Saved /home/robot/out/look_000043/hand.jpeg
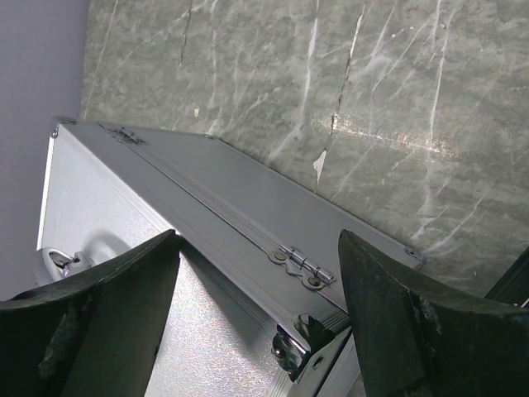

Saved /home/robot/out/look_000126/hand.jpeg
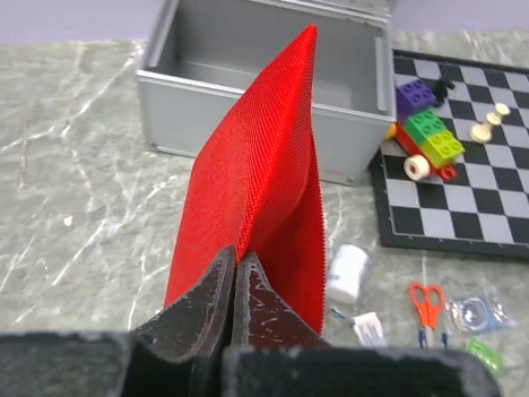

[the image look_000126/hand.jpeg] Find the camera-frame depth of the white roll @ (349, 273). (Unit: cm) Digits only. 43.7
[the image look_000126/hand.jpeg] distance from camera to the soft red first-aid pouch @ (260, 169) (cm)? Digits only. 15.0
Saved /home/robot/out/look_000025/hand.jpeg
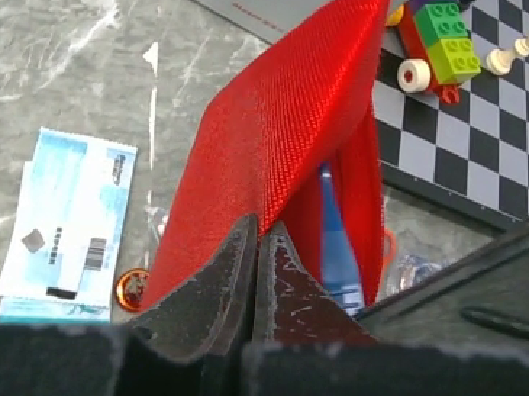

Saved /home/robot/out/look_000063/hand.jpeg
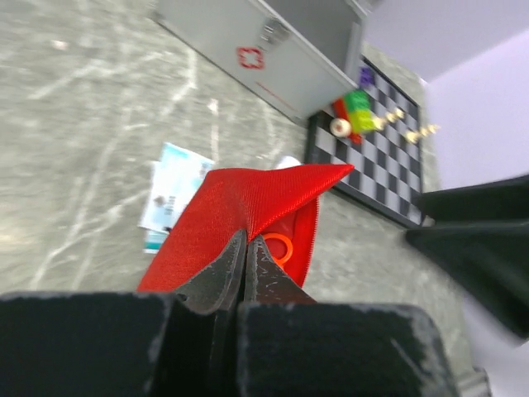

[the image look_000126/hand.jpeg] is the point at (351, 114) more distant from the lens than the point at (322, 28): nope
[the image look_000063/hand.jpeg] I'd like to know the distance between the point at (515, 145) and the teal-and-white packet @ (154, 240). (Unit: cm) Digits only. 75.1
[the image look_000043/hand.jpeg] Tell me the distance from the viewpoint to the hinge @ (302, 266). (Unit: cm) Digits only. 16.0
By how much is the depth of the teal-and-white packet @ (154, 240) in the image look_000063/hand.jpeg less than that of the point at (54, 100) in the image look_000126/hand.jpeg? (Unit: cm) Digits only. 18.9
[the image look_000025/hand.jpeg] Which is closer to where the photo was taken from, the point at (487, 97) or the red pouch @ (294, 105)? red pouch @ (294, 105)
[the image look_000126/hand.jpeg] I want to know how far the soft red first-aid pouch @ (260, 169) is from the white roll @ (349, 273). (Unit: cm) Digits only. 31.1
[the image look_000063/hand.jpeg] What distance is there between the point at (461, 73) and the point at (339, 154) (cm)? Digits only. 51.4
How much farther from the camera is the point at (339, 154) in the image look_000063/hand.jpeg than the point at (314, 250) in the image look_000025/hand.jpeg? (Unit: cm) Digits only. 36.3
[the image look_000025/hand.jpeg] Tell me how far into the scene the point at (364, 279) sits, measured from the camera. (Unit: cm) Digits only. 18.5
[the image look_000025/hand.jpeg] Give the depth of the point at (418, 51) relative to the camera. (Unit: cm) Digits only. 46.4
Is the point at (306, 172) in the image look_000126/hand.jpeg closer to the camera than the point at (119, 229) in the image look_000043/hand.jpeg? yep
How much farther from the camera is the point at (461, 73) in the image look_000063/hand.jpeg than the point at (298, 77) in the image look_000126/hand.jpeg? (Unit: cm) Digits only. 63.7
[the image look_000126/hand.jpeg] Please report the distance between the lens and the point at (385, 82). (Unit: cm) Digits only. 46.7
